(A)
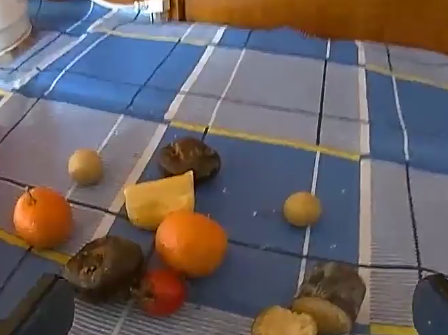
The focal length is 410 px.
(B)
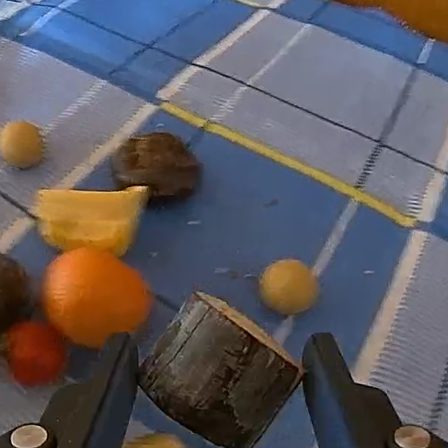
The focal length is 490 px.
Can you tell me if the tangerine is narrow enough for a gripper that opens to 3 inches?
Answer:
Yes
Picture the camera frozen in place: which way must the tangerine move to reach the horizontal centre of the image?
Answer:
Right
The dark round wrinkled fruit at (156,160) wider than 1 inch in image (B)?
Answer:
Yes
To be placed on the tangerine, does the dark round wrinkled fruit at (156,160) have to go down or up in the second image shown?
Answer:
Down
